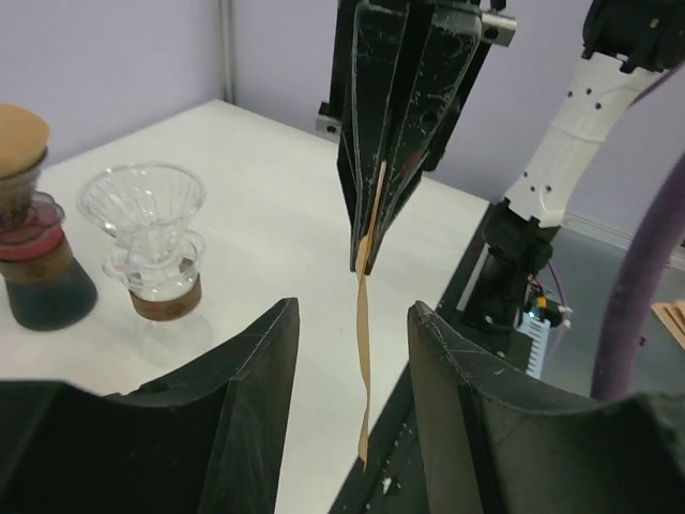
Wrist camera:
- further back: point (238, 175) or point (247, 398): point (238, 175)
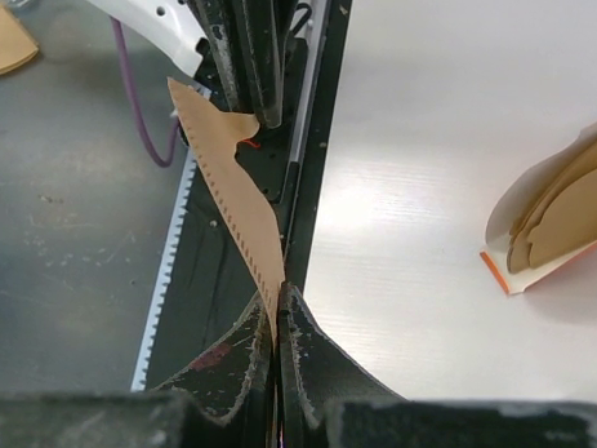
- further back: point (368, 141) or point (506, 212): point (368, 141)
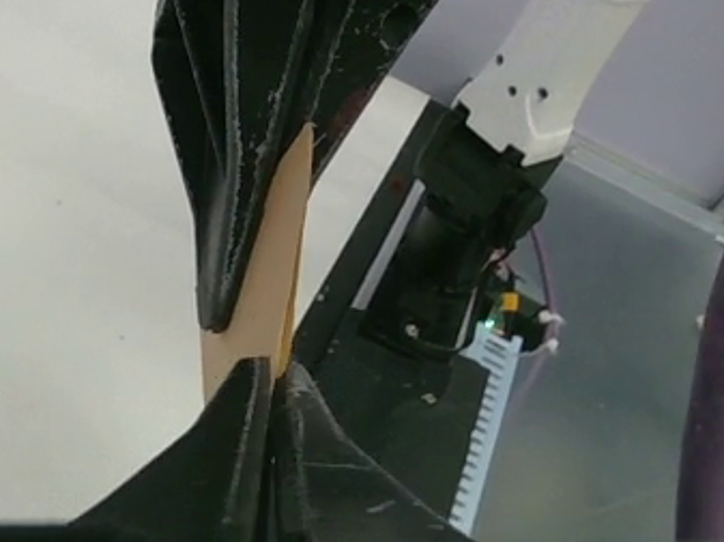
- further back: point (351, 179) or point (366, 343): point (351, 179)
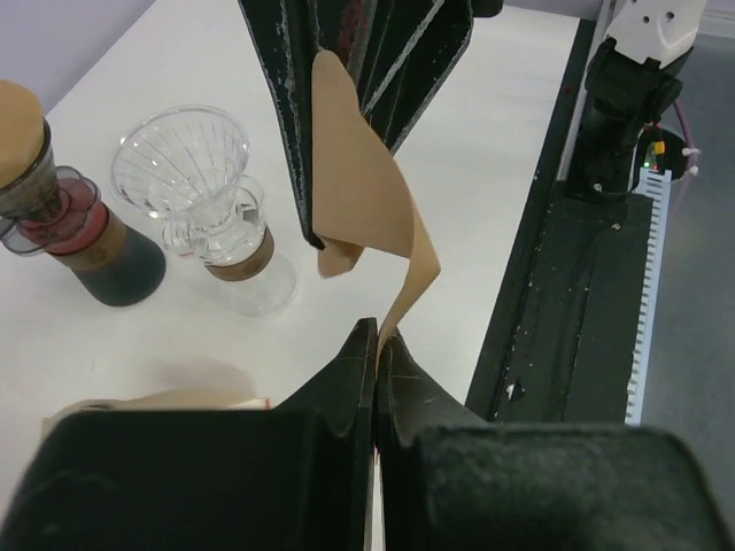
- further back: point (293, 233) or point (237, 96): point (237, 96)
